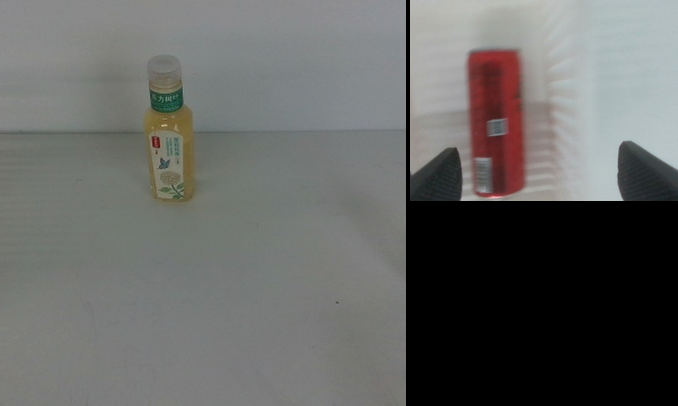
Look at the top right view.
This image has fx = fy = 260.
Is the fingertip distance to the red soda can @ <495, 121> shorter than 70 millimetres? Nope.
